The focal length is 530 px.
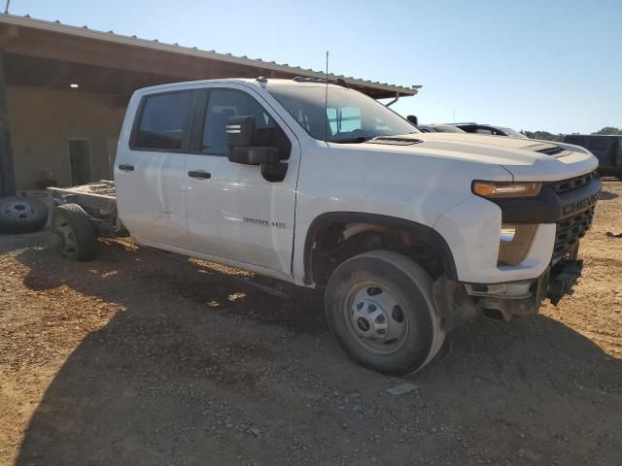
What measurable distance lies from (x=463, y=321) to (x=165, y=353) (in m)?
2.13

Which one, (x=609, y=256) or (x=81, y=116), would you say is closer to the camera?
(x=609, y=256)

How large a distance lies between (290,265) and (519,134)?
13.5 meters

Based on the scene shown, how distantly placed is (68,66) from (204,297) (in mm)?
10650

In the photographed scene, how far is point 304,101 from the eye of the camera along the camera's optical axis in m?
4.13

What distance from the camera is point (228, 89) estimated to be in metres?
4.34

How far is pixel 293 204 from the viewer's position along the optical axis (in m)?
3.71

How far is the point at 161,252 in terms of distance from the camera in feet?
18.3

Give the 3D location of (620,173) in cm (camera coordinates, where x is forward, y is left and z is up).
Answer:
(1789, -1039, 201)

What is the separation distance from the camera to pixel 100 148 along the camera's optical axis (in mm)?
18844

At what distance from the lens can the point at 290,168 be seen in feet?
12.2

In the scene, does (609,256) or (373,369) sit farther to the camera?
(609,256)

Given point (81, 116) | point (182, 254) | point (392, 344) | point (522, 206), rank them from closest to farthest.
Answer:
point (522, 206) < point (392, 344) < point (182, 254) < point (81, 116)

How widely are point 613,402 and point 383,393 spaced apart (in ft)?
4.61

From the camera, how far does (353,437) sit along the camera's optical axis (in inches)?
114

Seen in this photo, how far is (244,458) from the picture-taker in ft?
8.80

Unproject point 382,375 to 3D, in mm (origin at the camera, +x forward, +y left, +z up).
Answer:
(3545, -475, -947)

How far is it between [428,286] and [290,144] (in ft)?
4.54

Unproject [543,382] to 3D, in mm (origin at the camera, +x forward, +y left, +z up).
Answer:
(3510, -1533, -989)

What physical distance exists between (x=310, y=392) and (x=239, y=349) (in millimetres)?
856

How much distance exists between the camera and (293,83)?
4457 mm

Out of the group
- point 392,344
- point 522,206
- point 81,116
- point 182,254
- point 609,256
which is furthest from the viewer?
point 81,116
